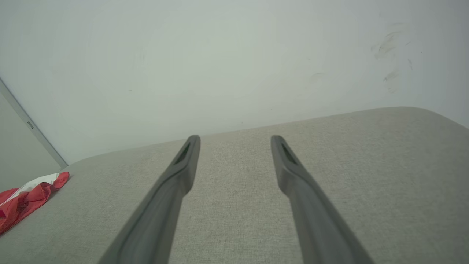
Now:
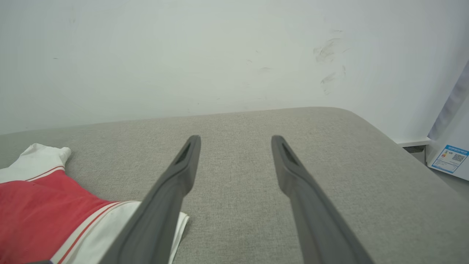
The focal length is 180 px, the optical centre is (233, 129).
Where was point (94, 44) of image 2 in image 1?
[161, 74]
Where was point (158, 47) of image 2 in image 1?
[213, 69]
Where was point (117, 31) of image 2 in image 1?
[178, 61]
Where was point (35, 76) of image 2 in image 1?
[116, 106]
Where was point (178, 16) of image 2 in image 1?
[229, 39]
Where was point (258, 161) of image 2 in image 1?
[330, 171]
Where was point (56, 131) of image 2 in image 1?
[137, 151]
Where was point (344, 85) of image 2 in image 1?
[412, 80]
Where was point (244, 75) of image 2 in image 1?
[296, 83]
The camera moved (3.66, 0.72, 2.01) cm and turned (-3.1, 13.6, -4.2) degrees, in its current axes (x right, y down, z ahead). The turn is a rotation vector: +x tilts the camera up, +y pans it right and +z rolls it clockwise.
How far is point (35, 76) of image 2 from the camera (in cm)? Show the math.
In image 1: (116, 106)
Lens distortion: too large to triangulate
Depth ≈ 54.9 cm
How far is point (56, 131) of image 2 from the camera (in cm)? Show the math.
In image 1: (137, 151)
Lens distortion: too large to triangulate
Depth ≈ 44.0 cm
